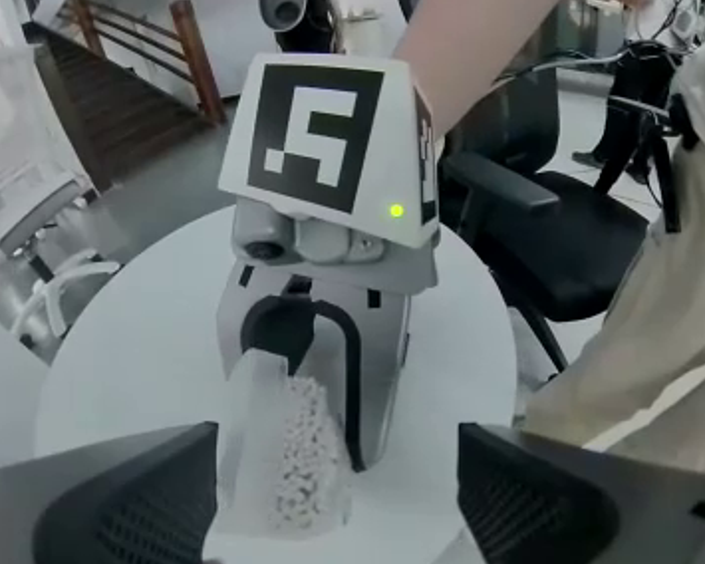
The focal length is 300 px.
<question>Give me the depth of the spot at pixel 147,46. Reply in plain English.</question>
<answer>Measured from the camera, the spot at pixel 147,46 is 95 inches away.</answer>
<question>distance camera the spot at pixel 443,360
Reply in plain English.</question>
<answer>In this image, the depth of the spot at pixel 443,360 is roughly 9 inches.</answer>
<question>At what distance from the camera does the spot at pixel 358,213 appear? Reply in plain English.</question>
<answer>Looking through the camera, the spot at pixel 358,213 is about 4 inches away.</answer>
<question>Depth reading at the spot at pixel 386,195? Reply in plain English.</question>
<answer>Along the camera's viewing axis, the spot at pixel 386,195 is 4 inches out.</answer>
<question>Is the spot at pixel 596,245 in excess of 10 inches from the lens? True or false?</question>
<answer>true</answer>
